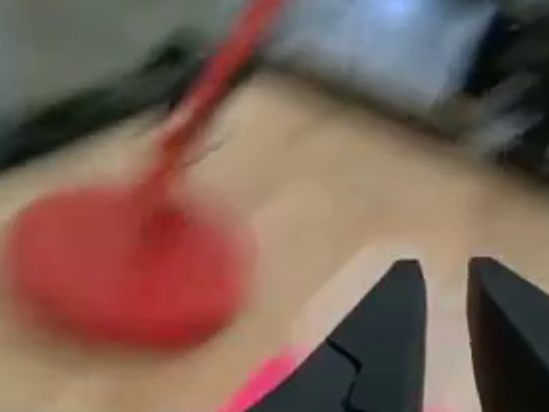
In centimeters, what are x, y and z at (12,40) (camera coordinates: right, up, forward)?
(-111.5, 72.1, 296.2)

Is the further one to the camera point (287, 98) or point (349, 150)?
point (287, 98)

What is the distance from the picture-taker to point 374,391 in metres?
0.064

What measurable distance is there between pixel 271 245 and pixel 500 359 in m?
0.421

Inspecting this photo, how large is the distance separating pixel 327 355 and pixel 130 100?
0.564m

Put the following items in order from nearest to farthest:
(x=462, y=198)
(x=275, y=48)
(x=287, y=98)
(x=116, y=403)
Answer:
1. (x=116, y=403)
2. (x=462, y=198)
3. (x=287, y=98)
4. (x=275, y=48)

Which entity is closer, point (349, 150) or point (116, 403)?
point (116, 403)

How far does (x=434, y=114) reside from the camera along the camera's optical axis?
79.8 centimetres

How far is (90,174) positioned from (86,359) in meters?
0.191

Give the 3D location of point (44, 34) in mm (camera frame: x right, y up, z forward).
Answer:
(-1028, 784, 3088)

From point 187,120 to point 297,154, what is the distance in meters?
0.244

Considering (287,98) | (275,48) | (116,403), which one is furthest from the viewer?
(275,48)

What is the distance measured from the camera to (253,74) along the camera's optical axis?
801 mm

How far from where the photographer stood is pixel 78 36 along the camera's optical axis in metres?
3.184

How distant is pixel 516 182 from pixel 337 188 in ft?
0.815

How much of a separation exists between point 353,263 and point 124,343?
7.43 inches

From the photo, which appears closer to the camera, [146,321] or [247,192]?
[146,321]

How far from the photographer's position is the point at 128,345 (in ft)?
1.277

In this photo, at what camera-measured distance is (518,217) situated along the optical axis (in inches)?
25.15

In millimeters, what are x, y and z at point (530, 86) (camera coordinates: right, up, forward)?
(297, 139, 709)

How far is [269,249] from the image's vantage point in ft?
1.630

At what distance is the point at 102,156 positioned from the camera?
55.5cm

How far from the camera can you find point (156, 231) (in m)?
0.439
